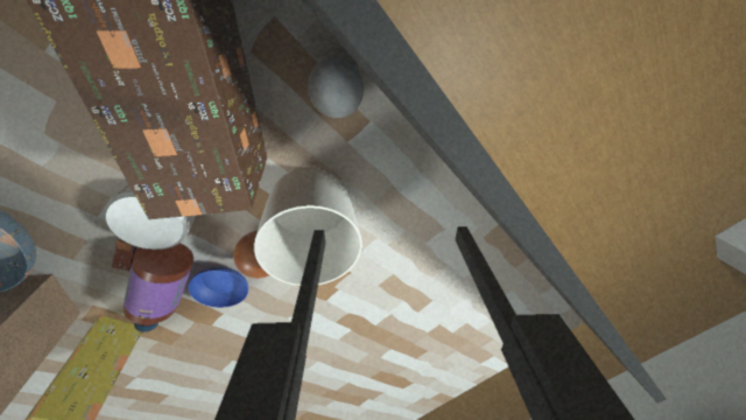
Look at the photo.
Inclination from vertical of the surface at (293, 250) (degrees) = 3
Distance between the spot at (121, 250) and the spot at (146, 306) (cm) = 8.2
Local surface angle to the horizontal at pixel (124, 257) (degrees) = 1
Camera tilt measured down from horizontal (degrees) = 54
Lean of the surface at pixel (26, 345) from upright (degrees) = 0
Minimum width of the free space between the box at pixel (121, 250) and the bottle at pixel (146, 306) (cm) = 1.4
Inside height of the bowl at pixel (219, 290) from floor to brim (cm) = 2.0
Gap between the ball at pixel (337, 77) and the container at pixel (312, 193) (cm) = 7.7
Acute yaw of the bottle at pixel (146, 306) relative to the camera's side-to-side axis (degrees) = 59
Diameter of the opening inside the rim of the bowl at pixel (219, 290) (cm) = 8.0
